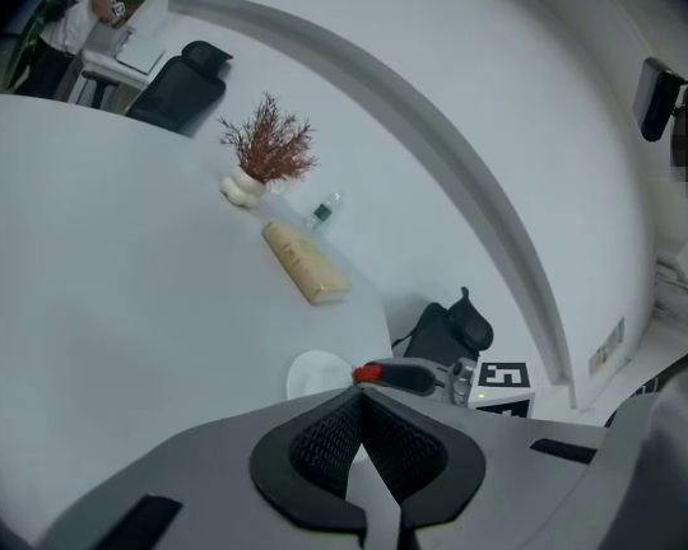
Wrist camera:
The surface at (441, 209) from the surface at (294, 236), distance in centimeters?
Answer:
about 71.2 centimeters
Where along the depth axis is the surface at (294, 236), counting from the camera in centimeters?
Answer:
about 45.9 centimeters
Is the surface at (498, 138) less than 30 centimeters out from the lens?
Answer:
no
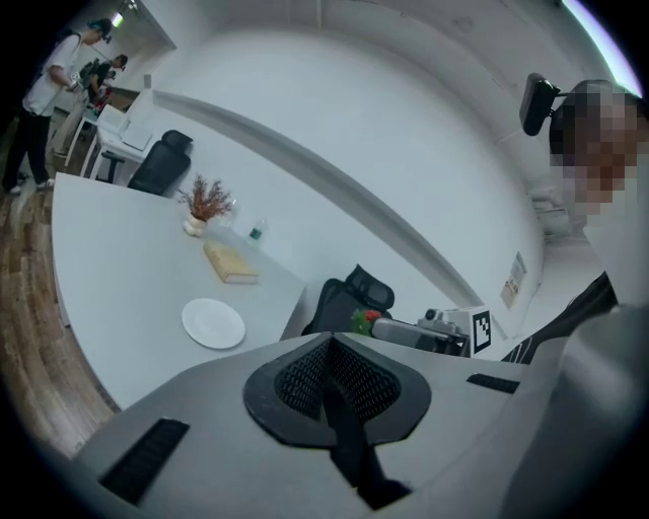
The surface at (301, 330) from the surface at (416, 313), distance in centimeters?
Answer:
about 92.4 centimeters
Where along the depth axis is the surface at (265, 230), counting from the camera in centimeters?
Answer:
about 100.9 centimeters
Is the surface at (301, 330) less than 53 centimeters out from the lens?
Answer:
no
